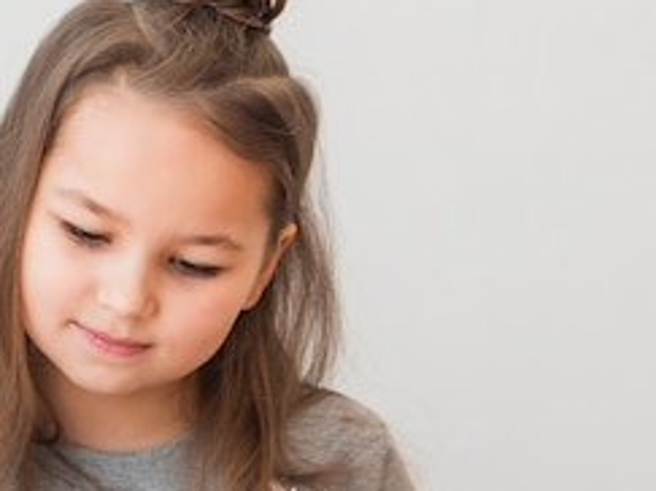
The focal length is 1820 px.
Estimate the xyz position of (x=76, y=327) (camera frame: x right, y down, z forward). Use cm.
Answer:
(-17, 6, 122)

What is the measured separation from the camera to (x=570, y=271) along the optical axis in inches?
79.9

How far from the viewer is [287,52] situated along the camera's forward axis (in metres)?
1.96

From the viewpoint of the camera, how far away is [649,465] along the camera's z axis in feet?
6.77

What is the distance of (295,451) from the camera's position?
1389 mm

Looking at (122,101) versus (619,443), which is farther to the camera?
(619,443)

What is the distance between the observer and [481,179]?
78.6 inches

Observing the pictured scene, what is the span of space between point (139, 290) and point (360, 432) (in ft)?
1.01

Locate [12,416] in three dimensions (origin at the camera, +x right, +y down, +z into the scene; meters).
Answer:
(-0.23, 0.12, 1.29)

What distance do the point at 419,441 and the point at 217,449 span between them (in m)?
0.66

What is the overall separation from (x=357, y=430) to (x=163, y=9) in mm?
360

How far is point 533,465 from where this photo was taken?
2.03 m

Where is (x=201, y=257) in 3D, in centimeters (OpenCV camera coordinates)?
(-8, 1, 122)

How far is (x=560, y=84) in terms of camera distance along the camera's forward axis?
6.61ft

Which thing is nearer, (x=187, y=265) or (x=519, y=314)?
(x=187, y=265)

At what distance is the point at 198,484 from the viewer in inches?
52.4

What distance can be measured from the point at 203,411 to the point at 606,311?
775 millimetres

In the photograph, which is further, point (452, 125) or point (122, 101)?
point (452, 125)

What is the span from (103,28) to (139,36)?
0.03 m

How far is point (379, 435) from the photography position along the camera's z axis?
4.69 feet

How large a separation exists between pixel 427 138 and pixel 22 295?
2.60ft
